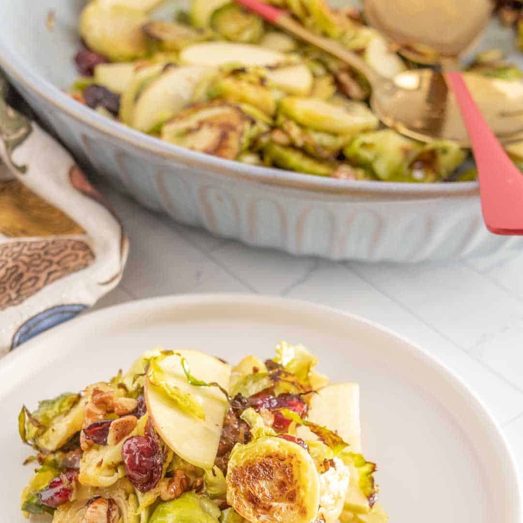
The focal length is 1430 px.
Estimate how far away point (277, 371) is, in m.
0.525
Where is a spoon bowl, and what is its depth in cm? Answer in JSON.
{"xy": [426, 3], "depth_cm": 74.2}
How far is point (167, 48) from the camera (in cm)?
70.7
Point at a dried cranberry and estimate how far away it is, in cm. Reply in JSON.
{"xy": [143, 459], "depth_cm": 48.3}
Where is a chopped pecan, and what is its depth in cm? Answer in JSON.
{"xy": [107, 404], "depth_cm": 51.0}
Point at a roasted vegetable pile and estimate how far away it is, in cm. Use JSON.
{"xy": [215, 494], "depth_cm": 48.9}
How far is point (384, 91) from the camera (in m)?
0.670
